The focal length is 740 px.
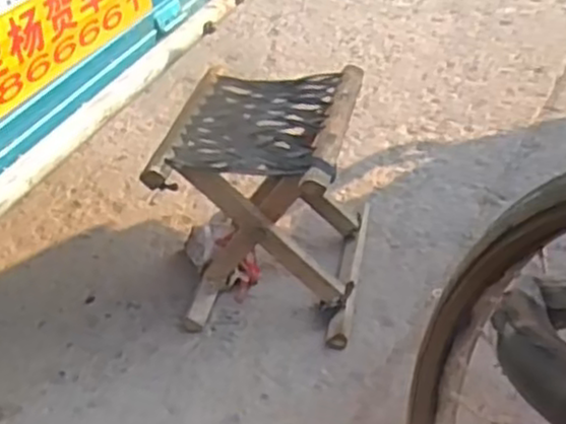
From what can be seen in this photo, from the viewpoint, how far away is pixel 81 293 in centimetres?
115.2

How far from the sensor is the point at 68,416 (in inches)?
38.06

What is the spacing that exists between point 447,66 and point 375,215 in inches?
22.86

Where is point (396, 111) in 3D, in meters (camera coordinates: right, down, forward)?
(0.234, -0.208, 1.516)

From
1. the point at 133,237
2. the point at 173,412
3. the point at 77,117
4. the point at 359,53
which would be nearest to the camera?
the point at 77,117

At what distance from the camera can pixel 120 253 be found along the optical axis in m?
1.229

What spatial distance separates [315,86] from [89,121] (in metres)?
0.359

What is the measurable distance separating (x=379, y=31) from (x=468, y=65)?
289 mm

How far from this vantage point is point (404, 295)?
3.542 feet

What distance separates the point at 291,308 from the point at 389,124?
55.2 cm

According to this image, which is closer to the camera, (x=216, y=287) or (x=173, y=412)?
(x=173, y=412)

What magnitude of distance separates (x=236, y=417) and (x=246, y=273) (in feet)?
0.784

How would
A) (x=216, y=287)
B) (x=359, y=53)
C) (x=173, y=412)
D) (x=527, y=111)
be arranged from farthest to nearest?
(x=359, y=53), (x=527, y=111), (x=216, y=287), (x=173, y=412)

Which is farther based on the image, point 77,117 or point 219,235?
point 219,235

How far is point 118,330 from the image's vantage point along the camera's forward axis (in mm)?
1079

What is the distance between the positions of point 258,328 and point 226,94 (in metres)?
0.343

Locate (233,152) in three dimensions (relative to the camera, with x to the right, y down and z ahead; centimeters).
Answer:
(-6.4, -7.6, 94.4)

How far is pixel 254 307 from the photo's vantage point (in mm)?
1089

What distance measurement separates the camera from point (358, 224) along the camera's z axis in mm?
1155

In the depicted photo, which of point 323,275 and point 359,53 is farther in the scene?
point 359,53

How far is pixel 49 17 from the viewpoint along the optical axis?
0.777m

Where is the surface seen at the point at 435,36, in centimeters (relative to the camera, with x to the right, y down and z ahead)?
(36.9, -42.7, 178.6)

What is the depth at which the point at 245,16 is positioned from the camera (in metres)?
2.016
